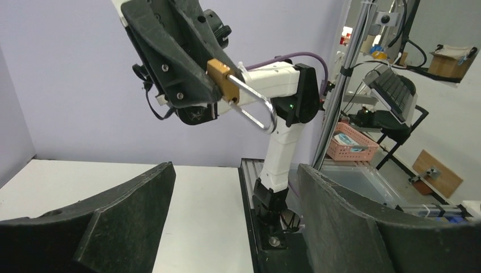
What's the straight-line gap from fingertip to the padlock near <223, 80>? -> 6.4 centimeters
